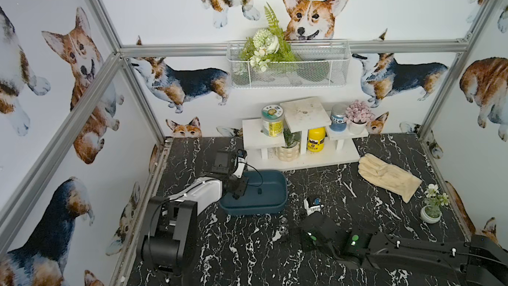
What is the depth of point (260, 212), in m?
0.994
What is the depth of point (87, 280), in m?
0.784
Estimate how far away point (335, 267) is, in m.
0.873
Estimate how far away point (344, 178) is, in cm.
109.5
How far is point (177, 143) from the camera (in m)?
1.226
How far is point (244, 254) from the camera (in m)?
0.904
